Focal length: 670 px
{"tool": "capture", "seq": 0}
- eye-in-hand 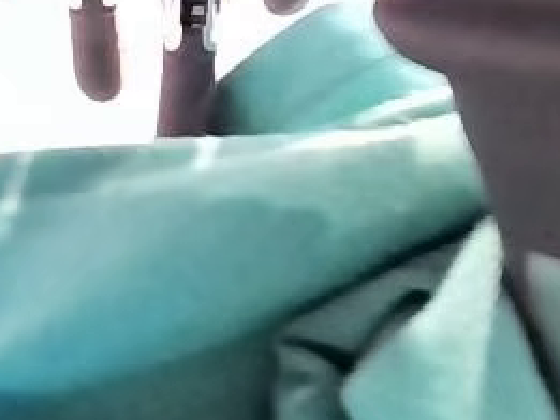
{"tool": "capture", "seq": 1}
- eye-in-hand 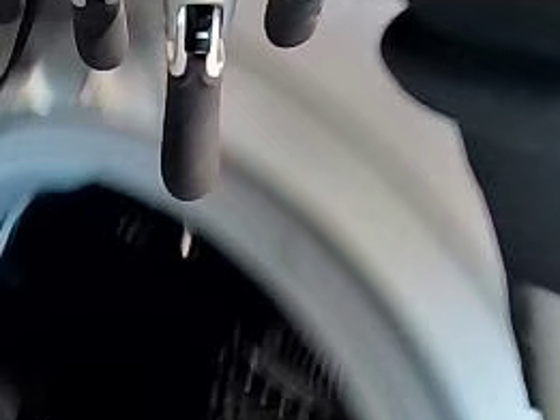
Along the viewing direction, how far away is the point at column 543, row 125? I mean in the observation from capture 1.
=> Depth: 6.5 centimetres.
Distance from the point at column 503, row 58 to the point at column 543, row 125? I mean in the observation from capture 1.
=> About 0.7 centimetres.
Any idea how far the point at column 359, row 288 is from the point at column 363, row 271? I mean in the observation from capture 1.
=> Somewhere around 0.7 centimetres.
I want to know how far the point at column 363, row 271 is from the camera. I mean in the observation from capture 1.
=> It's about 24.4 centimetres away.
